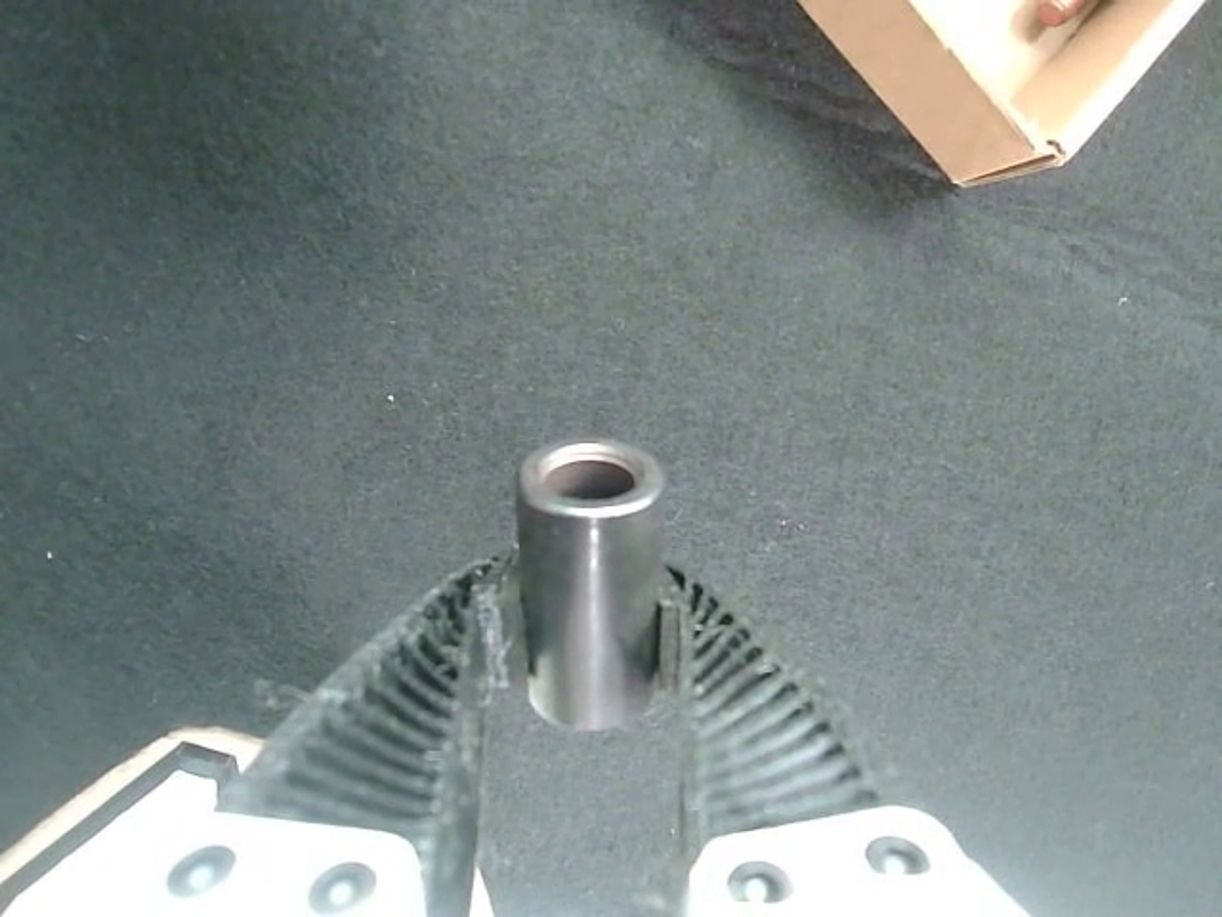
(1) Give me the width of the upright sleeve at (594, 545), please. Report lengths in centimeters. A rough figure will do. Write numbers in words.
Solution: Two centimetres.
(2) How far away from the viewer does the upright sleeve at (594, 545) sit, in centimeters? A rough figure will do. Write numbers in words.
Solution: Eleven centimetres.
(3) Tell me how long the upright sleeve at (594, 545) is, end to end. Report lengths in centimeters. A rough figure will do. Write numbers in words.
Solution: Four centimetres.
